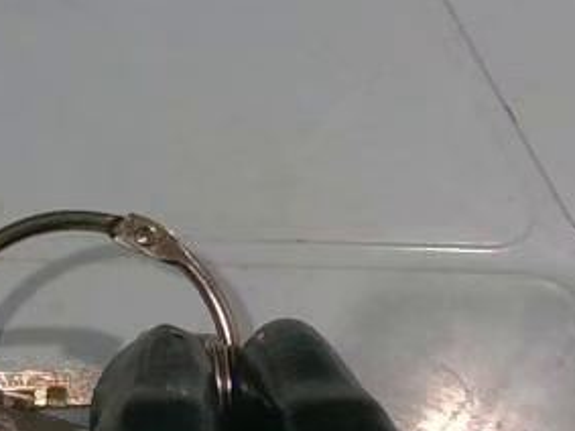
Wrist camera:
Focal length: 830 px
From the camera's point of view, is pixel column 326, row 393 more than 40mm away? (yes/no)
Yes
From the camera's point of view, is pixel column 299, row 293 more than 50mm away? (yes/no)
Yes
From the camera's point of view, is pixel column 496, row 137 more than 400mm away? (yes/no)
No
